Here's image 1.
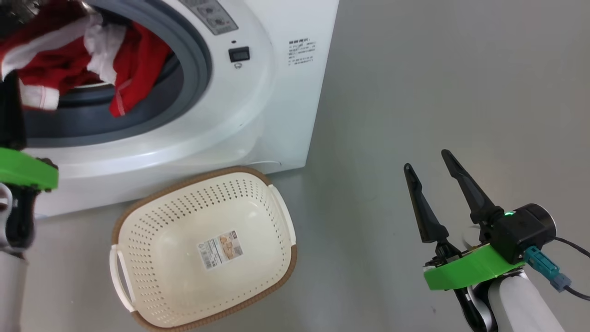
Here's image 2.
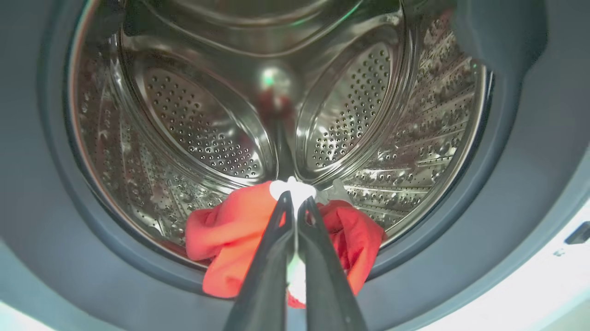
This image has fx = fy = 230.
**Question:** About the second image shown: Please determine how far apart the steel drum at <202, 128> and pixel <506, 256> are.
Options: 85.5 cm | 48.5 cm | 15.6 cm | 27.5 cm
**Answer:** 48.5 cm

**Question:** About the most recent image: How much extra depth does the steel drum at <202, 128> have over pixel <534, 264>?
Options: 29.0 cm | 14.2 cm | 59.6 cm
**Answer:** 29.0 cm

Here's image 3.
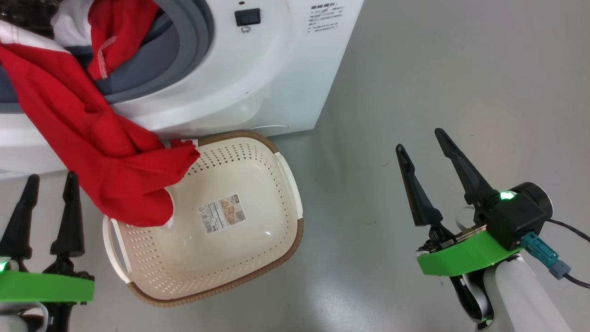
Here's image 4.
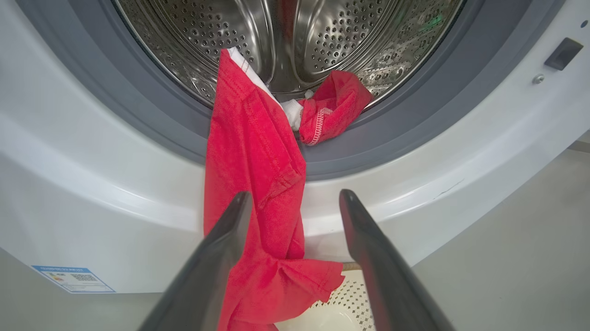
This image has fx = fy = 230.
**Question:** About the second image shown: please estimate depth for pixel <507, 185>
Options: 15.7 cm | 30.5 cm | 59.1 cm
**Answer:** 15.7 cm

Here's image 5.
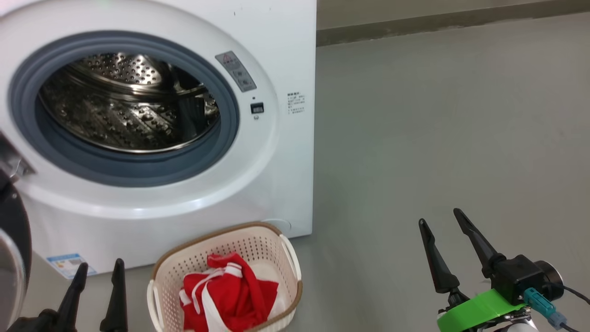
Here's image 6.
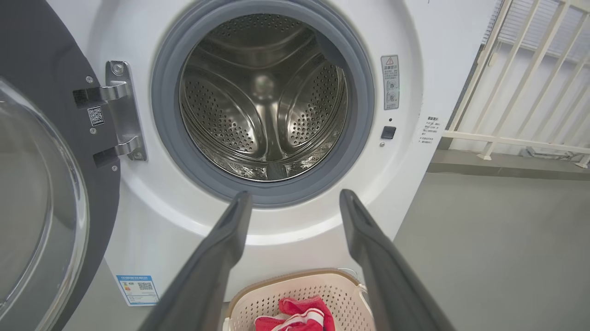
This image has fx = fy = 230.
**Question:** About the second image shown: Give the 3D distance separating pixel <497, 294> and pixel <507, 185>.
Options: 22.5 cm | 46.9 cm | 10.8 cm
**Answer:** 10.8 cm

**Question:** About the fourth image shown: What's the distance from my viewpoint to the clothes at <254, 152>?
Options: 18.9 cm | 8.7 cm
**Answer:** 18.9 cm

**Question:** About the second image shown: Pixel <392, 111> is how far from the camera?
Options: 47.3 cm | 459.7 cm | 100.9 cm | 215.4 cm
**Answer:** 47.3 cm

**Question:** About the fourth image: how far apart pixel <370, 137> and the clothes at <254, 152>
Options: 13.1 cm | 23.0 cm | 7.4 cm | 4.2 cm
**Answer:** 13.1 cm

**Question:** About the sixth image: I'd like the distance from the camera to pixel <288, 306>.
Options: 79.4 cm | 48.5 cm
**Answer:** 48.5 cm

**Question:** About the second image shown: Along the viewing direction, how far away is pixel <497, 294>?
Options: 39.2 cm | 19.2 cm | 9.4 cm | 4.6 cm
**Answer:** 19.2 cm

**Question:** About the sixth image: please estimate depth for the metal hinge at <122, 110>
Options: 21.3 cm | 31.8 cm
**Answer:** 31.8 cm

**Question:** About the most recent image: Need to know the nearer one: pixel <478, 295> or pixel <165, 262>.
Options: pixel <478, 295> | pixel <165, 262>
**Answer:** pixel <165, 262>

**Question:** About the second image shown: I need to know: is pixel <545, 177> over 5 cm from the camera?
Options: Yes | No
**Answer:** Yes

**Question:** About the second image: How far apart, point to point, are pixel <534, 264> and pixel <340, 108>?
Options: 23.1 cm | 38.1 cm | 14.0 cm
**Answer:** 38.1 cm

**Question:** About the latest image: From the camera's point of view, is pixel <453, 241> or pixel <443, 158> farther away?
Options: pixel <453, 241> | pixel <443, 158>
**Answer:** pixel <443, 158>

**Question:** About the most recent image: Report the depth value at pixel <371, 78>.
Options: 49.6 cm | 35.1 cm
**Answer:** 35.1 cm

